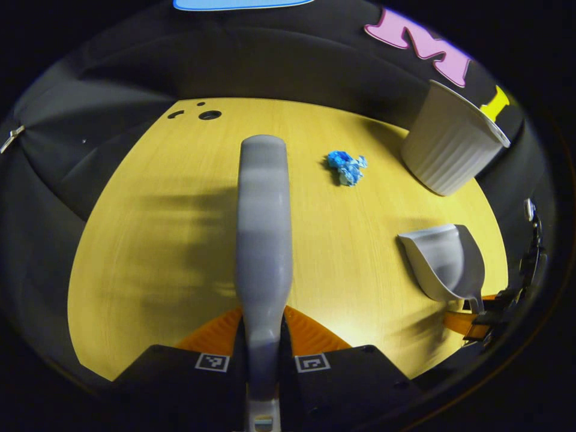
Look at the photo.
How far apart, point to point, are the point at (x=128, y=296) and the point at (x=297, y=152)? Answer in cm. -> 37.7 cm
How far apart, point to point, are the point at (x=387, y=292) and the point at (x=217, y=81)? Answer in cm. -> 65.2 cm
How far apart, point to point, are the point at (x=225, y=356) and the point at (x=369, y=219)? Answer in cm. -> 28.0 cm
